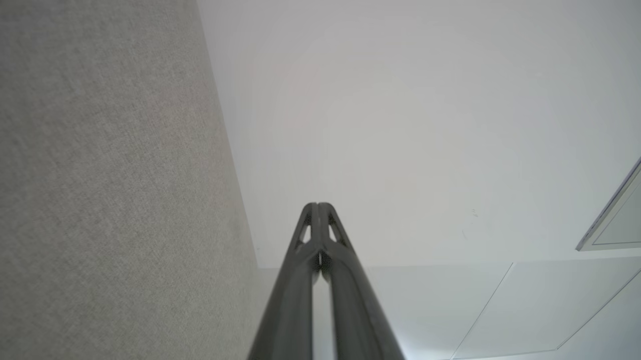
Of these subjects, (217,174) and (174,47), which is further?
(217,174)

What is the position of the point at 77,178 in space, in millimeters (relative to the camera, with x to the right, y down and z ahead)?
(-146, 4, 144)

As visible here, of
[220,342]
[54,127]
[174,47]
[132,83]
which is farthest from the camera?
[220,342]

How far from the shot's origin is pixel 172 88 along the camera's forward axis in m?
0.24

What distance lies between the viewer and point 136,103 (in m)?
0.19

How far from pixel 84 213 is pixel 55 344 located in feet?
0.25

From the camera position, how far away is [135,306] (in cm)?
18.5

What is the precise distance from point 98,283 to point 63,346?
37 mm

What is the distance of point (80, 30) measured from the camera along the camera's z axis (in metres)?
0.15

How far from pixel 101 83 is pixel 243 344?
436mm

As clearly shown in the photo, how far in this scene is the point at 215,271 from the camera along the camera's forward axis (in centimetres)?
32.0

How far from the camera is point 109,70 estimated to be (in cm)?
16.9

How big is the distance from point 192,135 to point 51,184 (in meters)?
0.15

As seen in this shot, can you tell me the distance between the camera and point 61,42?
0.442 ft

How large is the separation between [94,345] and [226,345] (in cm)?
23.8

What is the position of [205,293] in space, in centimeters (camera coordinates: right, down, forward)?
(-13.4, 14.4, 28.9)

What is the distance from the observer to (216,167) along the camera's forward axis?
33.7 cm

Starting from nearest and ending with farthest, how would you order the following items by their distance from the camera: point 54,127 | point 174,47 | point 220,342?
point 54,127, point 174,47, point 220,342

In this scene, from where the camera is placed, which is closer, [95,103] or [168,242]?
[95,103]

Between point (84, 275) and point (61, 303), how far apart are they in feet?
0.06

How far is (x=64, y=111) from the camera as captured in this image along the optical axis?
137 mm

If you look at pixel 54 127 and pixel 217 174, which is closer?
pixel 54 127

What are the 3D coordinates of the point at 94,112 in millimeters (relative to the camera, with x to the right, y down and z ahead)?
(-147, -39, 156)
